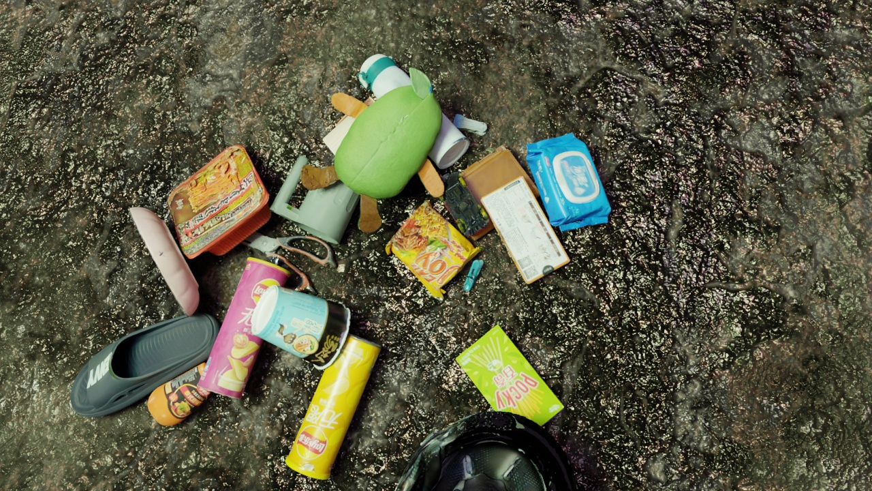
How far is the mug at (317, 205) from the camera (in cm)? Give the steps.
Edges: (283, 183), (349, 220)
True size parallel to the image plane ≈ 12.2 cm
Apparent size = √((349 − 283)² + (220 − 183)²) = 76 px
Focal length ≈ 630 px
Depth = focal length × true size ÷ apparent size = 630 × 12.2 ÷ 76 = 101.1 cm
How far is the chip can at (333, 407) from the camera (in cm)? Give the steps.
Edges: (360, 338), (304, 474)
True size parallel to the image plane ≈ 22.5 cm
Apparent size = √((360 − 304)² + (474 − 338)²) = 147 px
Depth = focal length × true size ÷ apparent size = 630 × 22.5 ÷ 147 = 96.4 cm
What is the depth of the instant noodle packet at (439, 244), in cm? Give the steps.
Edges: (403, 223), (458, 273)
True size parallel to the image plane ≈ 11.9 cm
Apparent size = √((458 − 403)² + (273 − 223)²) = 74 px
Depth = focal length × true size ÷ apparent size = 630 × 11.9 ÷ 74 = 101.3 cm
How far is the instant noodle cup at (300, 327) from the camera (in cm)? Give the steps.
Edges: (258, 300), (343, 345)
True size parallel to the image plane ≈ 14.5 cm
Apparent size = √((343 − 258)² + (345 − 300)²) = 96 px
Depth = focal length × true size ÷ apparent size = 630 × 14.5 ÷ 96 = 95.2 cm
